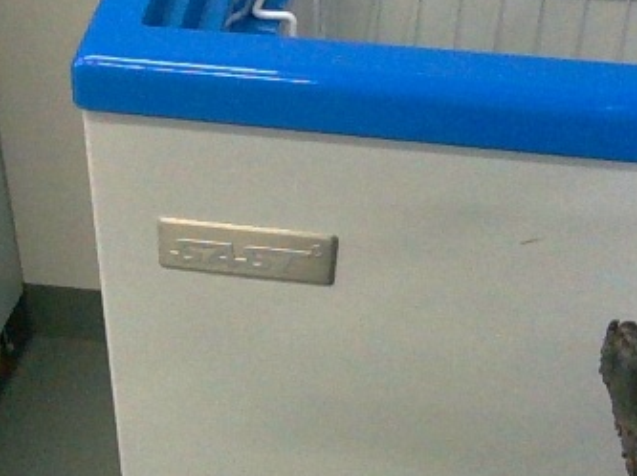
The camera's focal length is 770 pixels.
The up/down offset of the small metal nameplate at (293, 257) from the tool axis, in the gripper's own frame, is 11.1 cm down.
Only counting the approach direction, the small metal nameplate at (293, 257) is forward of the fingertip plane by 17.5 cm.
